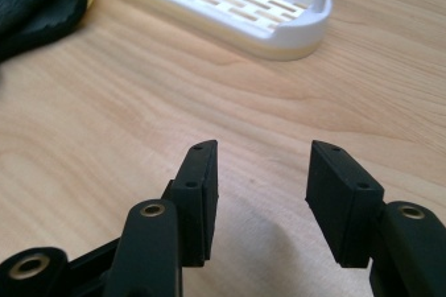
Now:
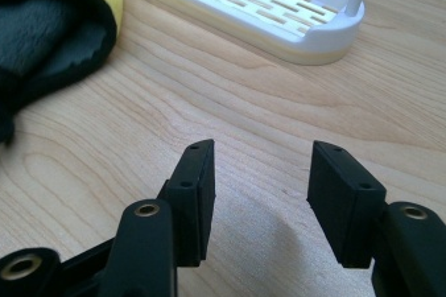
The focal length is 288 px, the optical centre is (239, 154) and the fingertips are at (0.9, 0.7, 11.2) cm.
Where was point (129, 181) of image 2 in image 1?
[102, 176]
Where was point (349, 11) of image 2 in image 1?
[316, 7]
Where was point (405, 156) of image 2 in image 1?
[369, 145]
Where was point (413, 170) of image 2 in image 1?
[376, 158]
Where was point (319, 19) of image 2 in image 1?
[290, 15]
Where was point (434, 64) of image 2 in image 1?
[401, 57]
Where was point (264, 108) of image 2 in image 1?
[235, 103]
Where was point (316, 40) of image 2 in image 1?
[285, 36]
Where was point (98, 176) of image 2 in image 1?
[70, 171]
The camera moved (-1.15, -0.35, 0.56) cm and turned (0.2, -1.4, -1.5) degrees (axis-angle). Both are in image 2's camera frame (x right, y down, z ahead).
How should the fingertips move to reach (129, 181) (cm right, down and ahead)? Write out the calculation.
Match in image 1: (102, 176)
Lens distortion: small
Without the rotation = (102, 176) rotated by (-0.2, 1.4, 1.5) degrees = (110, 173)
Parallax in x = 110 - 129 = -19 px
Pixels from centre = 110 - 239 = -129 px
Depth = (focal length · move right - pixels from centre · move ahead) / parallax = (288 · (-1.15) - (-129) · 0.56) / (-19) = (-331.2 - (-72.24)) / (-19) = -258.96 / (-19) = 13.6 cm
Right of the camera = (x - centre x) · depth / focal length = (129 - 239) · 13.6 / 288 = -5.2 cm
Down from the camera = (y - centre y) · depth / focal length = (181 - 154) · 13.6 / 288 = 1.3 cm
Offset = (right, down, depth) - fingertips = (-5.2, 1.3, 13.6) - (0.9, 0.7, 11.2) = (-6.1, 0.6, 2.4) cm
Between the fingers? no
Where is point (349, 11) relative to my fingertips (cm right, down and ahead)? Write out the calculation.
Match in image 1: (316, 7)
Lens distortion: small
Without the rotation = (316, 7) rotated by (-0.2, 1.4, 1.5) degrees = (327, 9)
Parallax in x = 327 - 349 = -22 px
Pixels from centre = 327 - 239 = 88 px
Depth = (focal length · move right - pixels from centre · move ahead) / parallax = (288 · (-1.15) - 88 · 0.56) / (-22) = (-331.2 - 49.28) / (-22) = -380.48 / (-22) = 17.3 cm
Right of the camera = (x - centre x) · depth / focal length = (349 - 239) · 17.3 / 288 = 6.6 cm
Down from the camera = (y - centre y) · depth / focal length = (11 - 154) · 17.3 / 288 = -8.6 cm
Offset = (right, down, depth) - fingertips = (6.6, -8.6, 17.3) - (0.9, 0.7, 11.2) = (5.7, -9.3, 6.1) cm
Between the fingers? no
